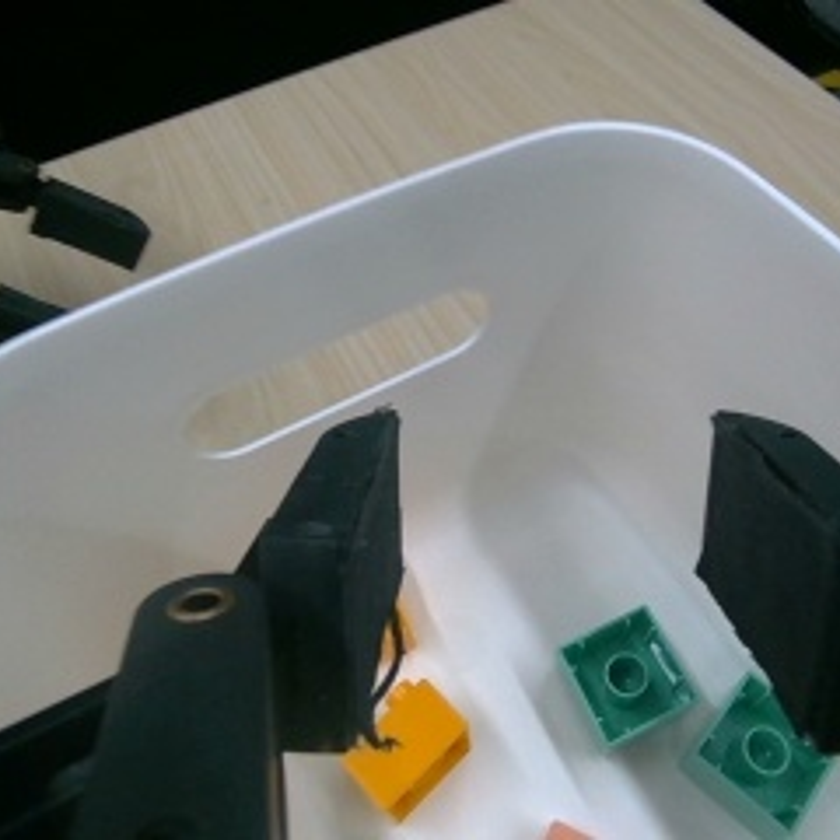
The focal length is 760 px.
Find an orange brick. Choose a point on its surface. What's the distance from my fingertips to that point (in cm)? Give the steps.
Where the fingertips would meet: at (548, 462), depth ~ 11.2 cm
Orange brick: at (407, 743), depth ~ 20.5 cm
Ahead = object depth - fingertip depth = 20.5 - 11.2 = 9.3 cm
Right of the fingertips ~ -3.1 cm
Down from the fingertips ~ 8.2 cm
Straight-line distance = sqrt(ahead**2 + right**2 + down**2) = sqrt(9.3**2 + (-3.1)**2 + 8.2**2) = 12.8 cm
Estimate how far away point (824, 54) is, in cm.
140.4
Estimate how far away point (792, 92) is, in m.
0.41
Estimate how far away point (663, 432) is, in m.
0.23
